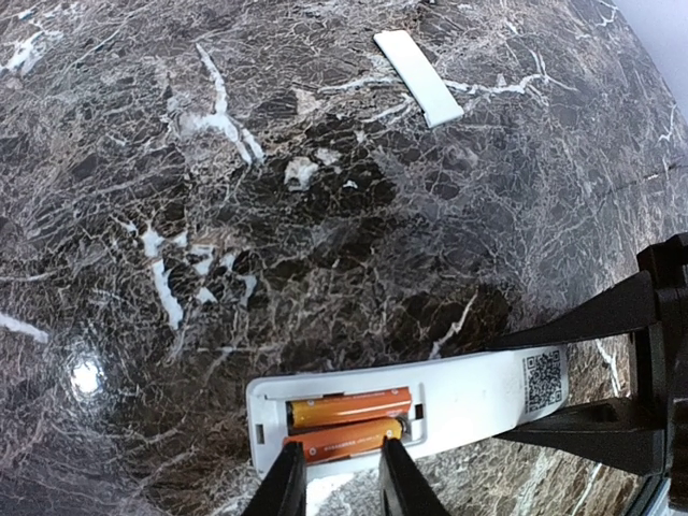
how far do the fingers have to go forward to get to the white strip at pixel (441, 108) Approximately 134 millimeters.
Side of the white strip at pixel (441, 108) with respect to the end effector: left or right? Right, no doubt.
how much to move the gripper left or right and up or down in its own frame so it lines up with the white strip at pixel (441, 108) It's 53 millimeters to the right and 87 millimeters up.
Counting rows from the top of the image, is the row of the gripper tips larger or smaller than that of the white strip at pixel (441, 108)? The row number is larger for the gripper tips.
